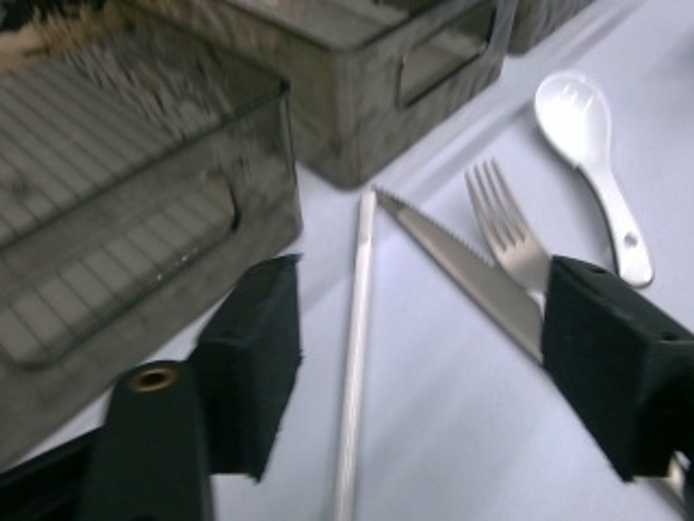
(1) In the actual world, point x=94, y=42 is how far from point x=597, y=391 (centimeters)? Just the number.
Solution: 29.8
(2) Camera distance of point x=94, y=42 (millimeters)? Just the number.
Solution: 266
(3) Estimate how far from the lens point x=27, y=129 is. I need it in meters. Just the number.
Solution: 0.277
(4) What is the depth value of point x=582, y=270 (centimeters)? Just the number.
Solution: 8.8
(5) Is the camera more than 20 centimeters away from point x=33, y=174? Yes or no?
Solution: yes
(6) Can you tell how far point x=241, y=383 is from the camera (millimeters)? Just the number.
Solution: 71
